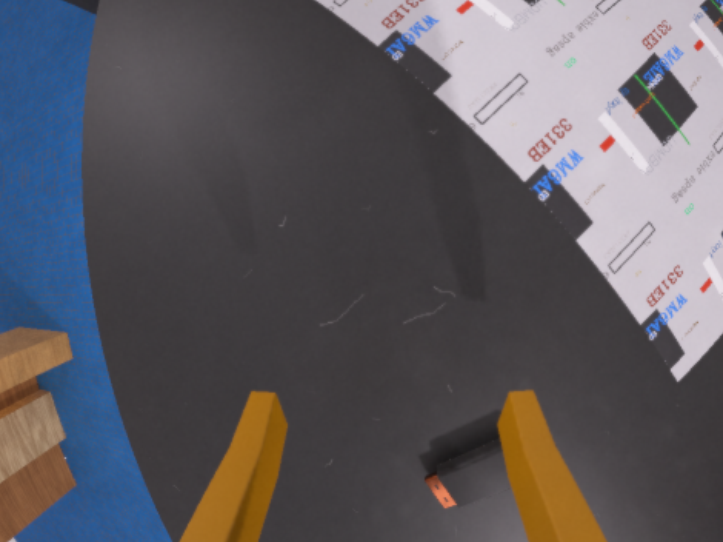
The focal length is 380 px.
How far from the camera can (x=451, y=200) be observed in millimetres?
148

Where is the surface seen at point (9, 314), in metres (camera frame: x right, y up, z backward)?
(-1.785, -0.190, -1.357)

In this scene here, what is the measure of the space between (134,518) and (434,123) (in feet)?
6.908

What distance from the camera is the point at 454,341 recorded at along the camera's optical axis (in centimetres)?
15.6

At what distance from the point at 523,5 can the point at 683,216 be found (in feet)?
0.381

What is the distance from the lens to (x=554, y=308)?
14.5 centimetres

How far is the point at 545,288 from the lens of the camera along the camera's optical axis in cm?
14.5

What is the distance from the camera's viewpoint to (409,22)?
0.455 ft

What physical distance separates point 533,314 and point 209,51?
194 millimetres

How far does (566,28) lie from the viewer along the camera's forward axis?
0.125m

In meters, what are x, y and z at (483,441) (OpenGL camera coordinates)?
(0.056, -0.079, -0.160)

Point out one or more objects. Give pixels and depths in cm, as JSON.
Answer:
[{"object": "plug", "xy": [471, 476], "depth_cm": 15.4}]

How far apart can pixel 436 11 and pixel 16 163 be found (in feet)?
6.484

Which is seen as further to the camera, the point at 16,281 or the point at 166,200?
the point at 16,281

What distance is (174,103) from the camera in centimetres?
16.6

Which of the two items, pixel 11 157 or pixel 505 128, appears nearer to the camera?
pixel 505 128

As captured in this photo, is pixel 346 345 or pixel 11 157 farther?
pixel 11 157

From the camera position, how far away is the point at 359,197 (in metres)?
0.155
